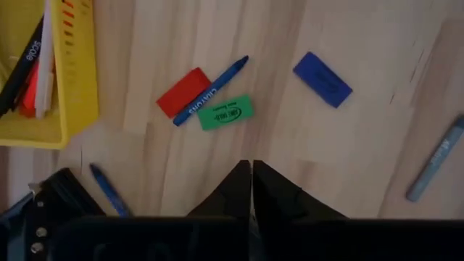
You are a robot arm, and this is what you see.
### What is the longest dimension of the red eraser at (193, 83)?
4.9 centimetres

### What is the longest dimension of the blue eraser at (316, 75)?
5.0 centimetres

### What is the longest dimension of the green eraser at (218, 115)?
4.8 centimetres

